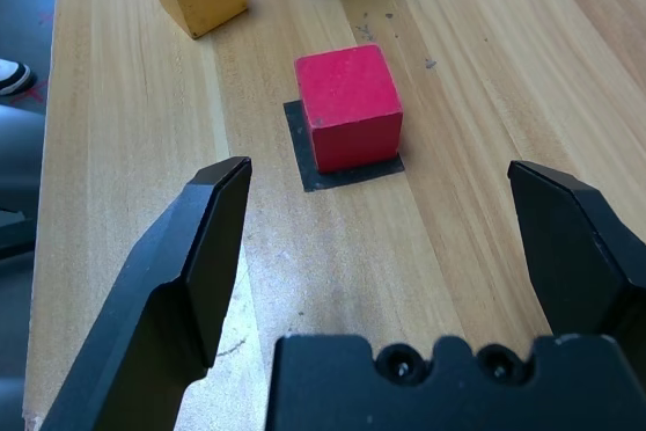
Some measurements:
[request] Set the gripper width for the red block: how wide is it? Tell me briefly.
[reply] I'd estimate 40 millimetres.
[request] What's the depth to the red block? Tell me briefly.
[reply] Around 192 millimetres.
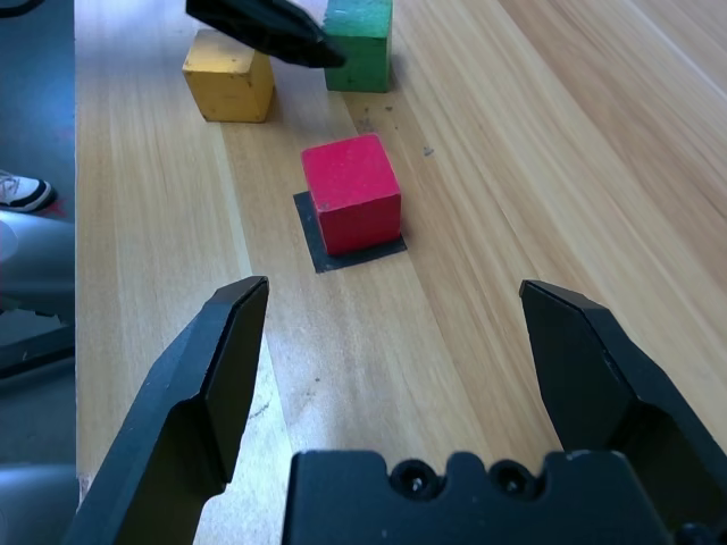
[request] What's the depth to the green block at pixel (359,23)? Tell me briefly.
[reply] Around 261 millimetres.
